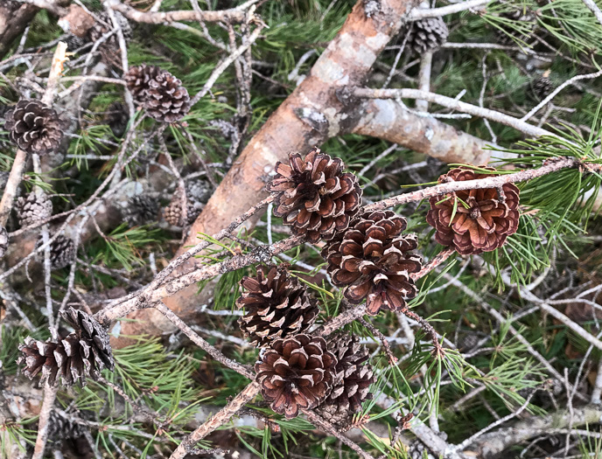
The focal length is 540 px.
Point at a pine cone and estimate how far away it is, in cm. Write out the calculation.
Pixel: (374, 261)
Opposite edges: (362, 213), (388, 309)
Span in pixels = sqrt((388 - 362)^2 + (309 - 213)^2) = 99 px
Physical span ≈ 5.3 cm
Depth = focal length * physical span / span in pixels = 540 * 5.3 / 99 = 28.9 cm
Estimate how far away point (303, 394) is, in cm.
28.5
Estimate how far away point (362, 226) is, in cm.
29.4
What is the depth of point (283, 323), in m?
0.30
